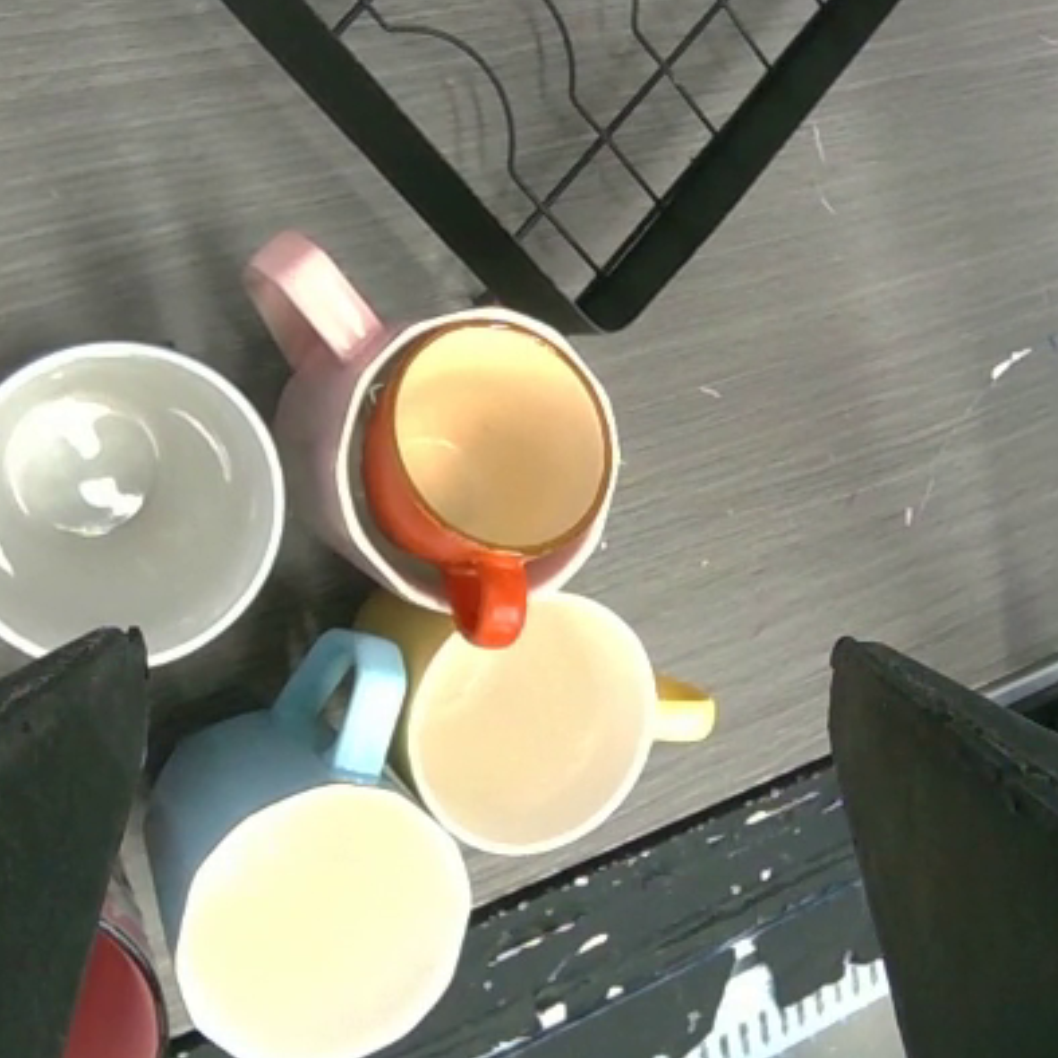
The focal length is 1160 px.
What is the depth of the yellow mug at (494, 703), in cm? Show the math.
Real size ≈ 7.7 cm
Edges: (404, 778), (607, 610)
Apparent size = sqrt((607 - 404)^2 + (778 - 610)^2) = 264 px
Depth = focal length * real size / apparent size = 1160 * 7.7 / 264 = 33.8 cm
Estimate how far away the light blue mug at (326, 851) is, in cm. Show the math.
Real size ≈ 7.5 cm
Edges: (159, 903), (431, 820)
Apparent size = sqrt((431 - 159)^2 + (903 - 820)^2) = 284 px
Depth = focal length * real size / apparent size = 1160 * 7.5 / 284 = 30.6 cm
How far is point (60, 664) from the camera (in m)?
0.13
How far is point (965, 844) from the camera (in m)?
0.10
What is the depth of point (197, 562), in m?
0.31
